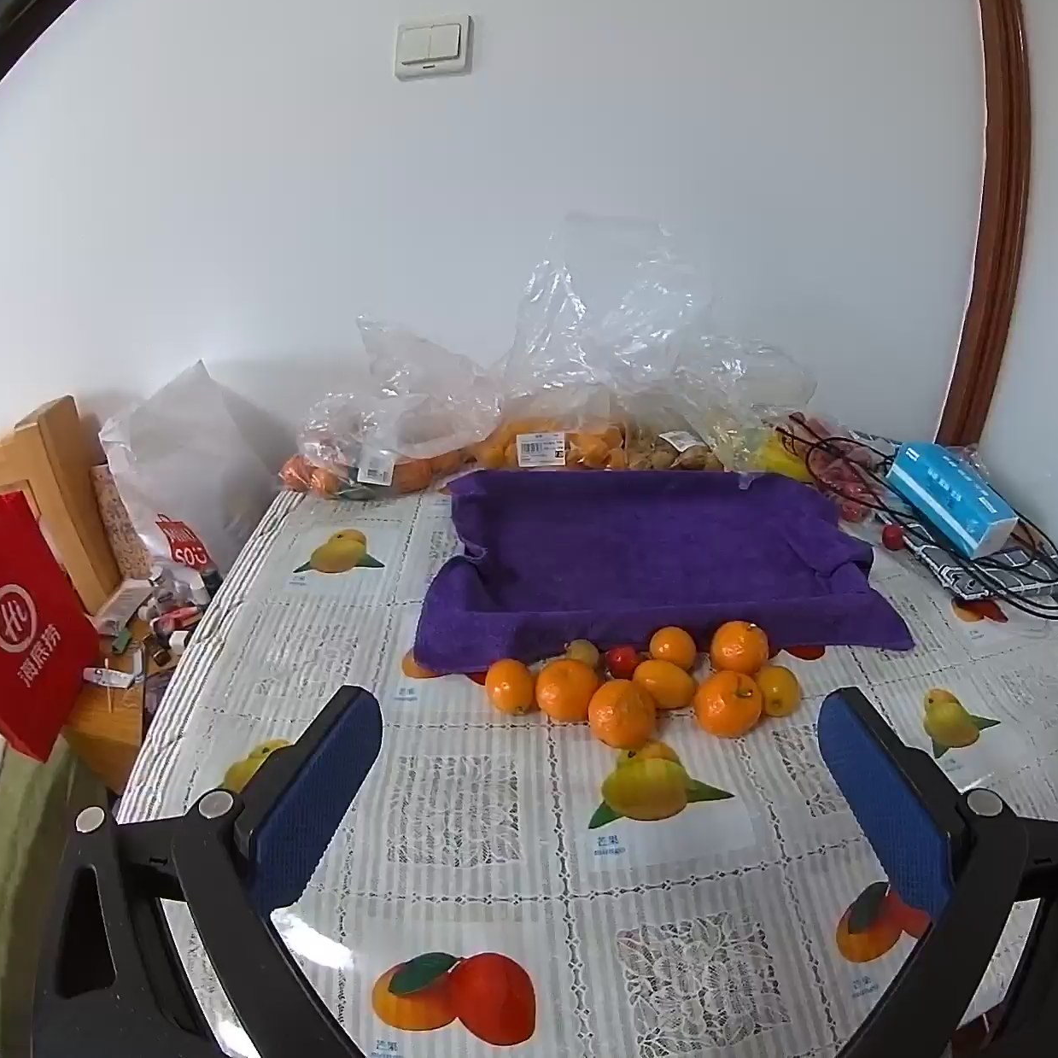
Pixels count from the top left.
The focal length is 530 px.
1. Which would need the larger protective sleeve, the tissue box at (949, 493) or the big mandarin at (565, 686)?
the tissue box
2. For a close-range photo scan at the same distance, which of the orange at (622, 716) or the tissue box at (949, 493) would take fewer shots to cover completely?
the orange
